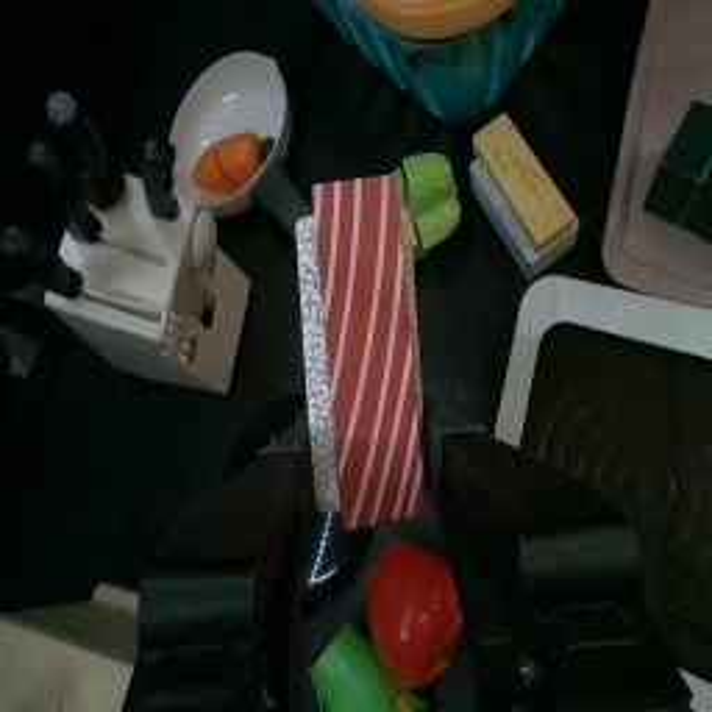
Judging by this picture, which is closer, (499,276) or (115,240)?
(115,240)

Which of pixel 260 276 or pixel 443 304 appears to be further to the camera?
pixel 260 276

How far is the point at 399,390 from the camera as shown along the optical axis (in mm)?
121

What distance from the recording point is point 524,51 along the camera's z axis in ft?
0.93

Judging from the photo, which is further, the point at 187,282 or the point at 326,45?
the point at 326,45

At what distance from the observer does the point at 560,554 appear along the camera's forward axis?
7.2 cm

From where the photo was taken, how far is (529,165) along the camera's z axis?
270 mm

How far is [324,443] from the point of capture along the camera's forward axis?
0.13 meters

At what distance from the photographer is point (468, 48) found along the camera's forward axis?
24.2 cm

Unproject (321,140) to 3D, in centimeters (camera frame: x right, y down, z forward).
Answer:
(-3.0, -13.9, 36.8)

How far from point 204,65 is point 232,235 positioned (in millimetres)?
161

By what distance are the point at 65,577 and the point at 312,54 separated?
0.40m

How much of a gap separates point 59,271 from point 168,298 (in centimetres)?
5.4

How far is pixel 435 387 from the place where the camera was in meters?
0.29

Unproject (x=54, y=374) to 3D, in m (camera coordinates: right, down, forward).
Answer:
(-0.291, 0.011, 0.415)

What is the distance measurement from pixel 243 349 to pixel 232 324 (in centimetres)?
2.2

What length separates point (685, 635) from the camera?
0.684 ft

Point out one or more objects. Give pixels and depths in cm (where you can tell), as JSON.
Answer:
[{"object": "white caddy", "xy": [140, 282], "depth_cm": 24.7}, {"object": "toy salmon sushi", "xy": [362, 349]}]
